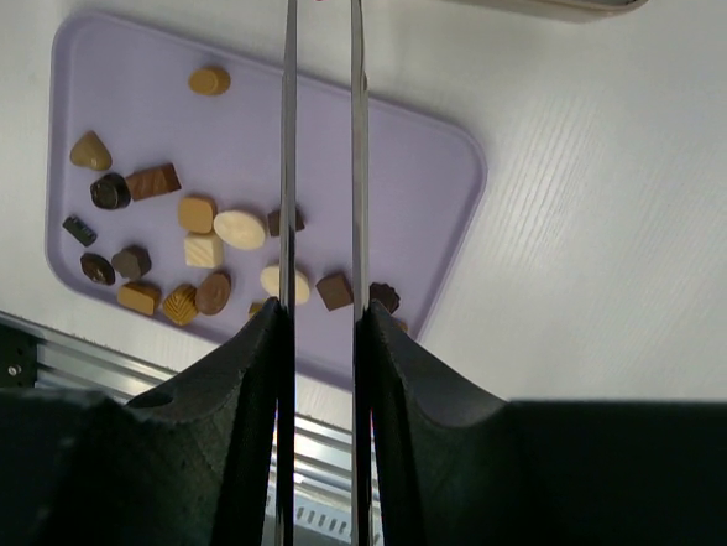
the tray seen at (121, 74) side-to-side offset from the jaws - Left by 0.146m
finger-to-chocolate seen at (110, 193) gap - 0.269m
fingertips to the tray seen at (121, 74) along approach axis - 0.226m
